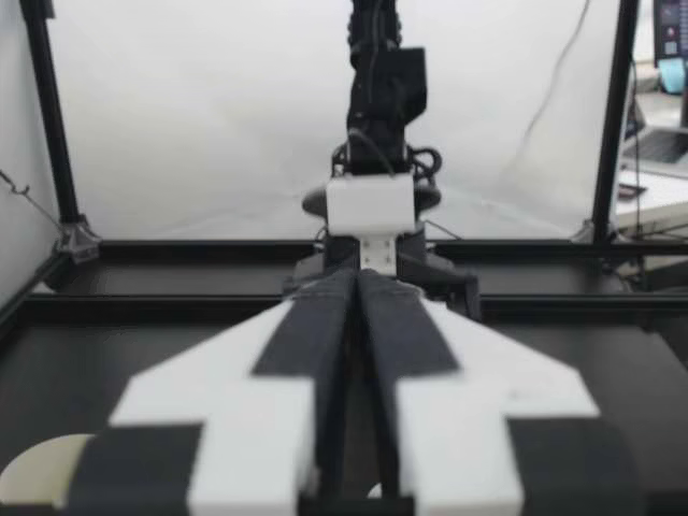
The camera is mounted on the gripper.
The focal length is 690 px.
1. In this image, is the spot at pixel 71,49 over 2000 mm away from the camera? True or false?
False.
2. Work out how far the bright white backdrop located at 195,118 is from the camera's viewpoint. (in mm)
860
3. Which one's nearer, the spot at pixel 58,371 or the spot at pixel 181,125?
spot at pixel 58,371
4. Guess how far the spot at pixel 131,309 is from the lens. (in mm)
739
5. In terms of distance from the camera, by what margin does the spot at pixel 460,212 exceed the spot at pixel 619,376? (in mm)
309
